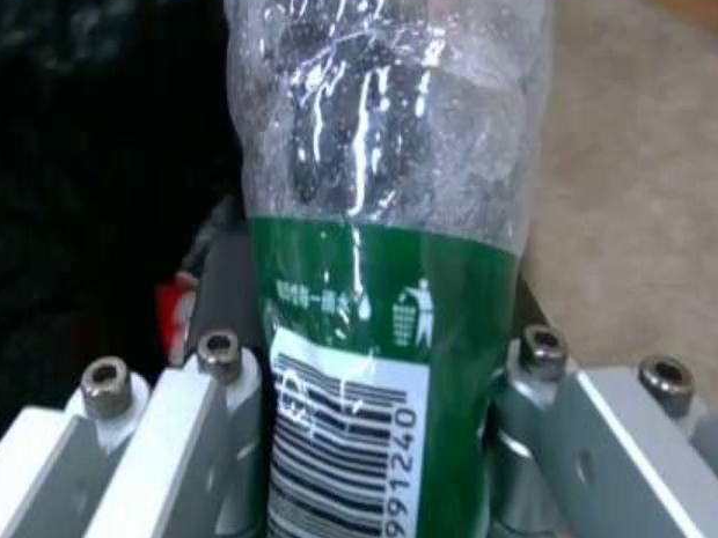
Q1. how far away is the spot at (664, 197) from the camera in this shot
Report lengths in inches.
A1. It's about 20.9 inches away.

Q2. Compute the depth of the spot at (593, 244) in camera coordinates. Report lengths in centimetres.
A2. The spot at (593, 244) sits about 52.5 centimetres away.

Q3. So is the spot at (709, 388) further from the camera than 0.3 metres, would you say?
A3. yes

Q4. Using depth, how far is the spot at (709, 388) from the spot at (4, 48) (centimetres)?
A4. Approximately 49.7 centimetres.

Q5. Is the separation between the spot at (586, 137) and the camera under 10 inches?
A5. no

